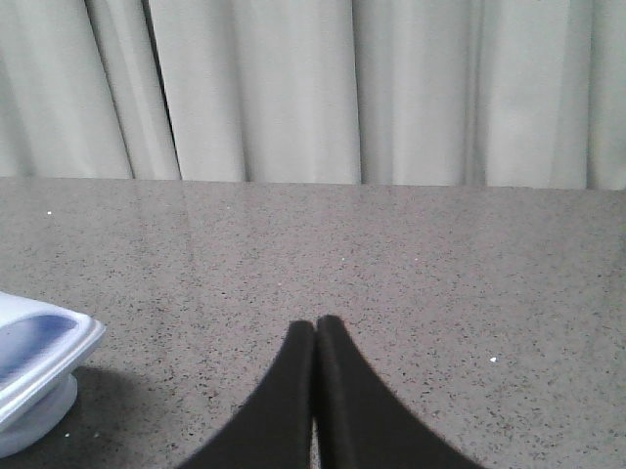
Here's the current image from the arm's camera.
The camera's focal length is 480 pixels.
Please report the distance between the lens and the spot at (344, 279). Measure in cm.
45.3 centimeters
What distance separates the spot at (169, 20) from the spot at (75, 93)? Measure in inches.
7.0 inches
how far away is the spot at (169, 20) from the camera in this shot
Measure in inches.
23.7 inches
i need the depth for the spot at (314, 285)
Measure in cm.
44.5 centimeters
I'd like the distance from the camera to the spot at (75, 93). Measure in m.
0.666 meters
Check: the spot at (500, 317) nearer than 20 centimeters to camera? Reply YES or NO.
NO
